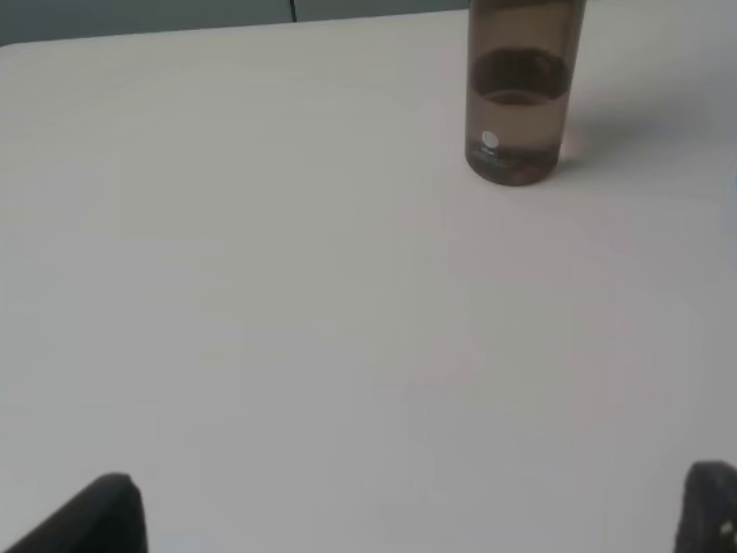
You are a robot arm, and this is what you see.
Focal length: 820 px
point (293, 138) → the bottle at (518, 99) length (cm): 15.8
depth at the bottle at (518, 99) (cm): 46.1
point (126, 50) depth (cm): 62.3
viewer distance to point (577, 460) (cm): 38.4
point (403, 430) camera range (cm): 39.8
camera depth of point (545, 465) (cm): 38.3
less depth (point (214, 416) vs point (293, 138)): point (214, 416)
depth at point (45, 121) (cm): 56.7
